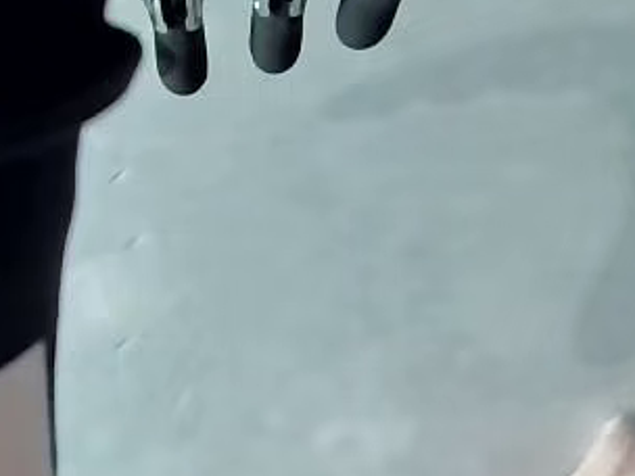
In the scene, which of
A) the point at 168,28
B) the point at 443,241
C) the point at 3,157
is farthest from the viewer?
the point at 443,241

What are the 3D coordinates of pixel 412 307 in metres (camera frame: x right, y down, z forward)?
(0.030, 0.022, 0.219)

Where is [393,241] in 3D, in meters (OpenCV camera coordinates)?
(0.025, 0.000, 0.223)

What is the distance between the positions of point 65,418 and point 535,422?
5.80 inches

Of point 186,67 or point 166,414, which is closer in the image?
point 186,67

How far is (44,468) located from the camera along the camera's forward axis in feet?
0.229

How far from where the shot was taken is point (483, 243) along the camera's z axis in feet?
0.746

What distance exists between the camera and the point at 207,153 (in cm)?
22.1

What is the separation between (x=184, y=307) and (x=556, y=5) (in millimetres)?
176

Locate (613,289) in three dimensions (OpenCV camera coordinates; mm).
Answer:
(94, 16, 230)

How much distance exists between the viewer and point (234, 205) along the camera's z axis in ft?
0.714

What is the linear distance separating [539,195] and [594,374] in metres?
0.060

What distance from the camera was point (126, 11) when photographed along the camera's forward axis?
0.227 m

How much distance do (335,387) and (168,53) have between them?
0.119 m

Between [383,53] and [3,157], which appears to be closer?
[3,157]

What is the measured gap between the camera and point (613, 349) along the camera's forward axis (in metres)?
0.225

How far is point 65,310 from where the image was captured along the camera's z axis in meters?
0.201

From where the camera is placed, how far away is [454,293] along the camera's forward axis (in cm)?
22.2

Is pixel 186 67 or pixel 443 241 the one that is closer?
pixel 186 67

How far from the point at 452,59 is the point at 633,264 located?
0.300 ft

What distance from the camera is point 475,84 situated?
24.0cm

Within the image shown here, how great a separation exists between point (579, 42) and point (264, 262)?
14.1 cm

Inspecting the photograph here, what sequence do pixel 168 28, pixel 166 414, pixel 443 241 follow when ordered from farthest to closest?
pixel 443 241, pixel 166 414, pixel 168 28
